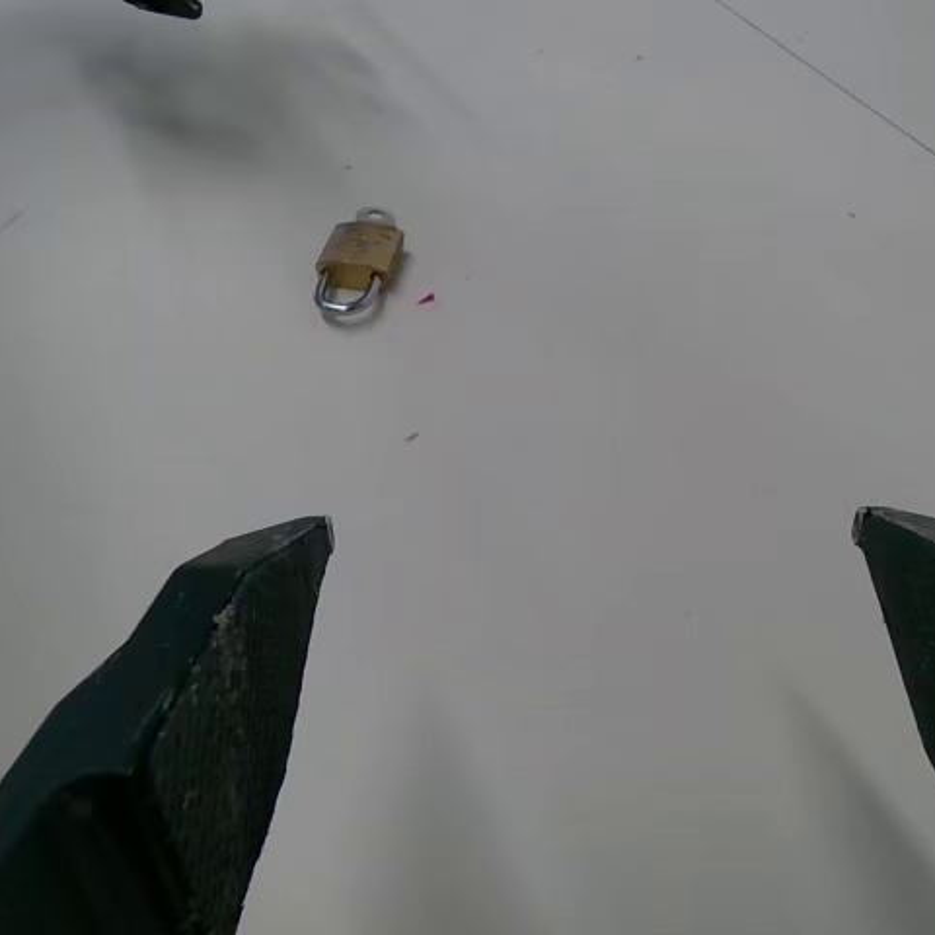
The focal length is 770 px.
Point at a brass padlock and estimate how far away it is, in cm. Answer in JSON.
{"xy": [361, 258], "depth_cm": 23.5}
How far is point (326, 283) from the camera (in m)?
0.23
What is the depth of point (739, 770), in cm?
14.6
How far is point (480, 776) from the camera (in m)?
0.15
